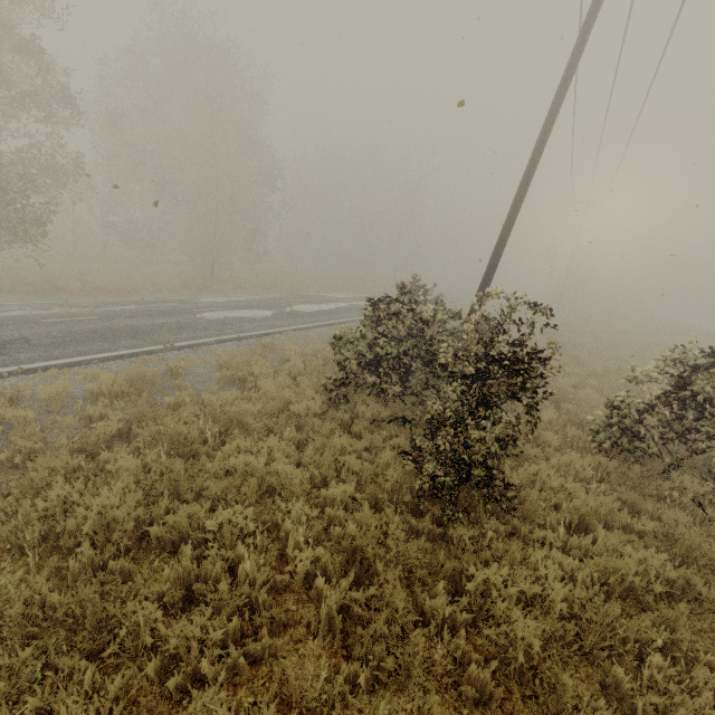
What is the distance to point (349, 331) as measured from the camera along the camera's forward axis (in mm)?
7570

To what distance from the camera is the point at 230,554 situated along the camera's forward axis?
407cm

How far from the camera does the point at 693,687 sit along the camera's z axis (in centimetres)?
331

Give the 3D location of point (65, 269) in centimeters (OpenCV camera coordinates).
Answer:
(-1641, -493, 2008)

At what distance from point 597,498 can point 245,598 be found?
199 inches

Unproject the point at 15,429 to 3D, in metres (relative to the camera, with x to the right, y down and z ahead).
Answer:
(-5.40, 1.14, 5.64)

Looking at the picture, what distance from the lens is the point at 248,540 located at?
4258mm

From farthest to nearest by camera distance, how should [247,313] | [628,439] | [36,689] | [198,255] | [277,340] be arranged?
[198,255]
[247,313]
[277,340]
[628,439]
[36,689]

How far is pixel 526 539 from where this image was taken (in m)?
5.14

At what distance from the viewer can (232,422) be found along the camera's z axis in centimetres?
682

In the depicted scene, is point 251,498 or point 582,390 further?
point 582,390

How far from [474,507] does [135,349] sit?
30.7 feet

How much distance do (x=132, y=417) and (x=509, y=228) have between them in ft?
30.9

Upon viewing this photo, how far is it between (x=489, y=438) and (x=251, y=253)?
33.4m

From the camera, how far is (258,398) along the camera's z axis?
7891mm

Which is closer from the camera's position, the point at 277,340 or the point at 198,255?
the point at 277,340

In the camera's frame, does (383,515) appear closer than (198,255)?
Yes

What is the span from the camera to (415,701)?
2971 mm

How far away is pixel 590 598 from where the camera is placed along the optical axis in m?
4.00

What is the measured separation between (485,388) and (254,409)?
4528 millimetres

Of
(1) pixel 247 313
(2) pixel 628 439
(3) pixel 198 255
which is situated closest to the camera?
(2) pixel 628 439

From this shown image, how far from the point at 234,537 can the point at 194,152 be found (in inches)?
1198
